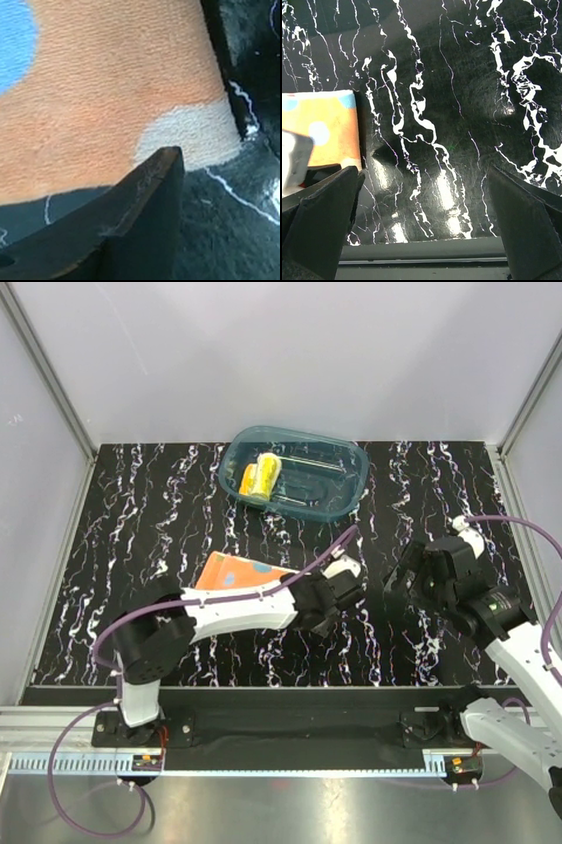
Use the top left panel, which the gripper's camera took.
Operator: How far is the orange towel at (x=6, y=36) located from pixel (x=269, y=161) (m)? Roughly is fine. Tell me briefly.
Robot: Roughly 0.10 m in a straight line.
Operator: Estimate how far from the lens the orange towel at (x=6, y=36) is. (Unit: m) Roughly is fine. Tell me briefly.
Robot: Somewhere near 0.19 m.
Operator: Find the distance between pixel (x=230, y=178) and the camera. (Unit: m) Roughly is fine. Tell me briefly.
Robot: Maybe 0.20 m.
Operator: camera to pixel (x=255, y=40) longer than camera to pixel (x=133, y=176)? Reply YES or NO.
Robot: YES
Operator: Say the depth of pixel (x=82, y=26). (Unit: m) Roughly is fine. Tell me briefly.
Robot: That's 0.18 m.
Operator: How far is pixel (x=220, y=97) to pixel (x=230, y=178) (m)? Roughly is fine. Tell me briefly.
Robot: About 0.04 m apart.
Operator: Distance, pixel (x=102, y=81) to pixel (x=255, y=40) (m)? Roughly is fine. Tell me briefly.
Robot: roughly 0.05 m
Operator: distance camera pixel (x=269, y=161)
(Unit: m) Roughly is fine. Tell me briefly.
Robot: About 0.19 m from the camera.
